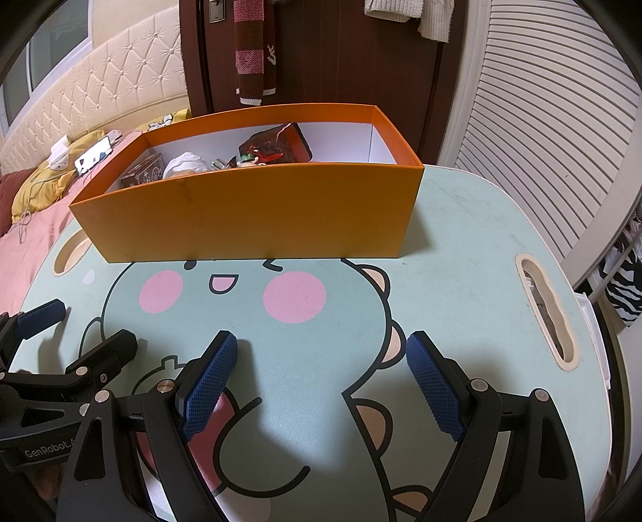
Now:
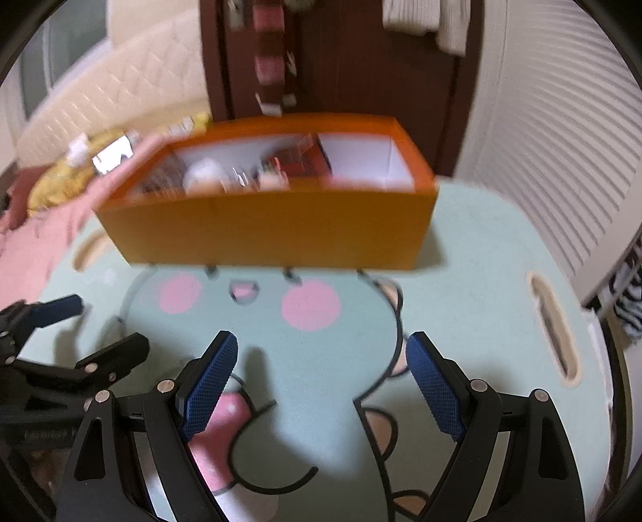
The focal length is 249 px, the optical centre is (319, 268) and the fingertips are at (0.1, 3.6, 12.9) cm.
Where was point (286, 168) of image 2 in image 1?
[265, 157]
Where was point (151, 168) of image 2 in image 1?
[128, 162]
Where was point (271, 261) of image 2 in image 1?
[252, 252]
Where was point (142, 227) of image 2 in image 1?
[116, 222]
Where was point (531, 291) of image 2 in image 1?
[521, 274]
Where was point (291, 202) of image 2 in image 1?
[270, 184]
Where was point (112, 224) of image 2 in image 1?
[88, 220]
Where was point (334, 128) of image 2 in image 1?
[313, 115]
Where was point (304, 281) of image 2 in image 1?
[286, 271]
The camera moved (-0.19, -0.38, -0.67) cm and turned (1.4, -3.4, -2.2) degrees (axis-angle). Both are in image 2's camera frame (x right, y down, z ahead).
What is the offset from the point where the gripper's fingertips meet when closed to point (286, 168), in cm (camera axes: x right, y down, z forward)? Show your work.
Match in image 1: (265, 157)
Lens distortion: small
With the camera's turn undone = (265, 157) rotated by (-1.4, 3.4, 2.2) degrees = (285, 164)
Shift in y = 164 - 168 = -4 px, too small to triangulate
Depth by eye ≈ 20.3 cm
Right of the camera ≈ -2.9 cm
Down from the camera ≈ -8.8 cm
Offset = (right, down, depth) - fingertips = (-2.9, -8.8, 20.3) - (0.1, 3.6, 12.9) = (-3.0, -12.4, 7.4) cm
Between the fingers? no
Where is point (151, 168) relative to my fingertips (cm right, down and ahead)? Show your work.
Match in image 1: (128, 162)
Lens distortion: too large to triangulate
Depth by eye ≈ 18.7 cm
Right of the camera ≈ -16.5 cm
Down from the camera ≈ -9.8 cm
Offset = (right, down, depth) - fingertips = (-16.5, -9.8, 18.7) - (0.1, 3.6, 12.9) = (-16.6, -13.4, 5.8) cm
Between the fingers? no
